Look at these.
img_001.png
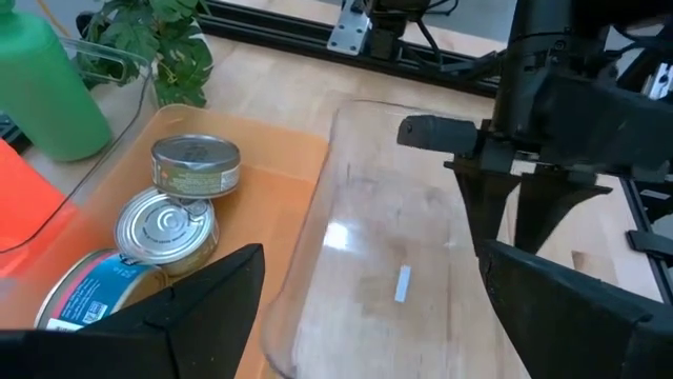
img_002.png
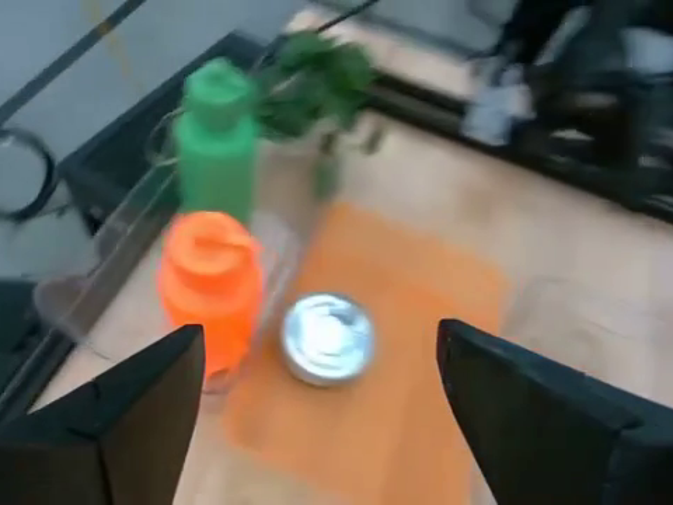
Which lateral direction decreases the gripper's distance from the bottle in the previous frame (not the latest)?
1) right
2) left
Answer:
2
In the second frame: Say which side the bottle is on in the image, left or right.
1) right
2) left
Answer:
2
